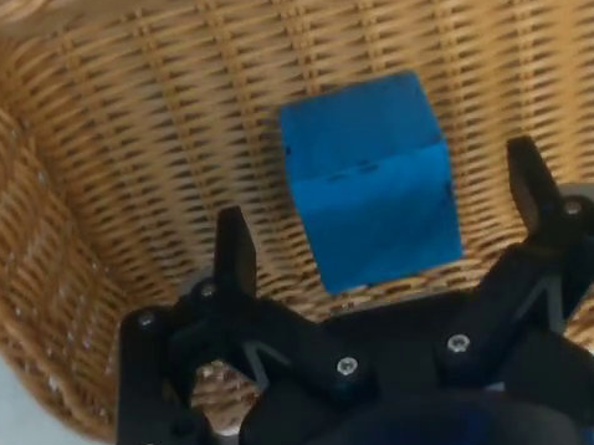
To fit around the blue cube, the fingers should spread 2.0 inches.
